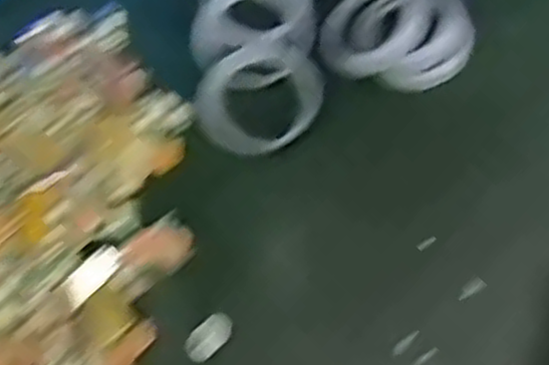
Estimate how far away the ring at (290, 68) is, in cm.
41.7
